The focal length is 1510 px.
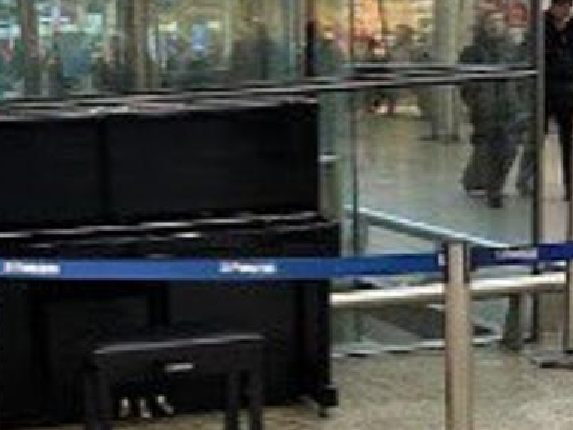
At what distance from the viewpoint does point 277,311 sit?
643cm

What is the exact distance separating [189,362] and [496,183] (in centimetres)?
309

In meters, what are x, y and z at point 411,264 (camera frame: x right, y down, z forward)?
(0.35, 0.14, 4.20)

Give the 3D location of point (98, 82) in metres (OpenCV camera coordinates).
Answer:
(-0.93, -0.66, 7.50)

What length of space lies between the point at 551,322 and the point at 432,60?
151cm

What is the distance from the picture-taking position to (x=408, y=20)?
8.07 m

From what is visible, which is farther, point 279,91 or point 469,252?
point 279,91

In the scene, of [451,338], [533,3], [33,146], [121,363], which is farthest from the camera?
[533,3]

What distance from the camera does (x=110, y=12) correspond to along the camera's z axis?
7619 millimetres

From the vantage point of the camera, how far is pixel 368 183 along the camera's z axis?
8.39 metres

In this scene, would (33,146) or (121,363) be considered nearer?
(121,363)

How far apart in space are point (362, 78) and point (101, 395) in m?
2.72

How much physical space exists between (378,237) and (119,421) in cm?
293

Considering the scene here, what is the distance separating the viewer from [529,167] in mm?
7633

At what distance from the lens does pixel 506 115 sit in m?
7.74

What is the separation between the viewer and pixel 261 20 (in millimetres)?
7742

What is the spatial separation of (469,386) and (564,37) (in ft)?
32.3

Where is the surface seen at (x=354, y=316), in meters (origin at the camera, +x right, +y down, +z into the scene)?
(0.34, 0.50, 7.47)

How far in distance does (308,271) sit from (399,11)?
4.09 m

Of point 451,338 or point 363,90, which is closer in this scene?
point 451,338

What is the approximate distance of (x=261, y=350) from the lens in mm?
5480

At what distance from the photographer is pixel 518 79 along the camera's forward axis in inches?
287

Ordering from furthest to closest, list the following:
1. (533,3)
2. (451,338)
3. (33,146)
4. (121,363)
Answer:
(533,3)
(33,146)
(121,363)
(451,338)
